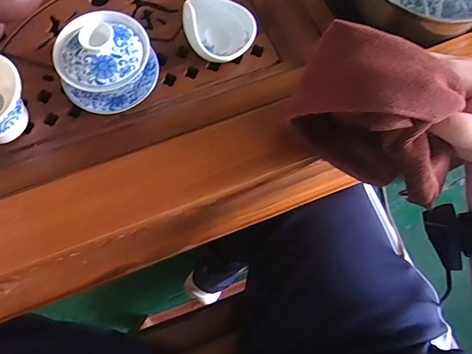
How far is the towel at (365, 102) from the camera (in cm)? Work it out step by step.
Edges: (290, 97), (451, 165)
True size ≈ 14.7 cm
Size in pixels = √((451 − 290)² + (165 − 97)²) = 175 px
Focal length ≈ 390 px
Distance from the camera = focal length × true size / size in pixels = 390 × 14.7 / 175 = 32.8 cm
